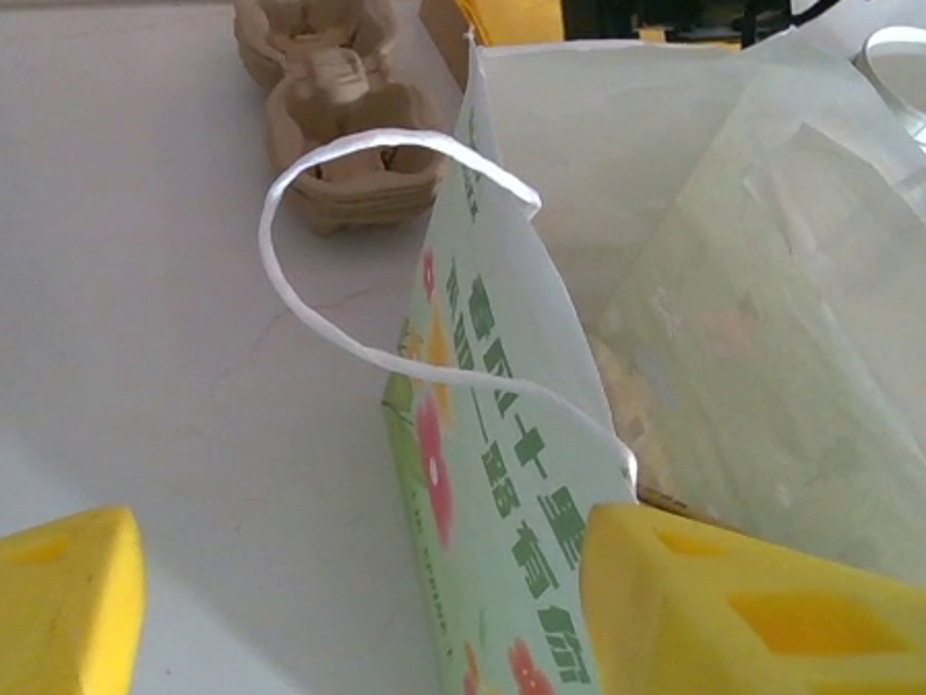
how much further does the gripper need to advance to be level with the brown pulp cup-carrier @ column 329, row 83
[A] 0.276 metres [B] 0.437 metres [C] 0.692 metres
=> [B]
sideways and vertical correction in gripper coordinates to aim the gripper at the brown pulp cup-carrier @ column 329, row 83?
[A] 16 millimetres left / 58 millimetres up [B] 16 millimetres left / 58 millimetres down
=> [B]
